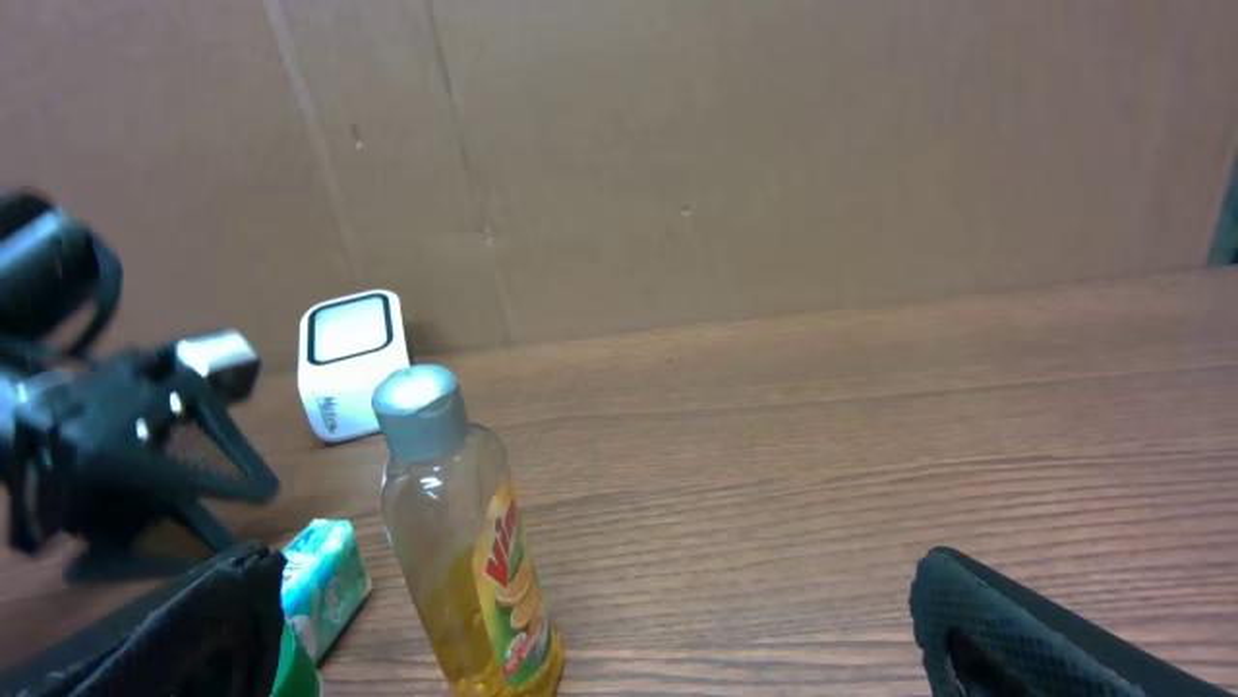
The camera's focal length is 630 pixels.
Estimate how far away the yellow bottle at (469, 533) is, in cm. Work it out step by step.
Physical span ≈ 4.7 cm
Endpoints: (398, 556), (518, 519)
Span in the image = √((518 - 398)² + (556 - 519)²) = 126 px
Distance = focal length · physical span / span in the image = 630 · 4.7 / 126 = 23.5 cm
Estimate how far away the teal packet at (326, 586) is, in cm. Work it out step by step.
Physical span ≈ 5.1 cm
Endpoints: (286, 545), (353, 613)
Span in the image = √((353 - 286)² + (613 - 545)²) = 95 px
Distance = focal length · physical span / span in the image = 630 · 5.1 / 95 = 33.8 cm
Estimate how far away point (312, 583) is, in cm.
31.3
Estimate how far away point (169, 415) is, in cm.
30.1
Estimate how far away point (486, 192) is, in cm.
59.8
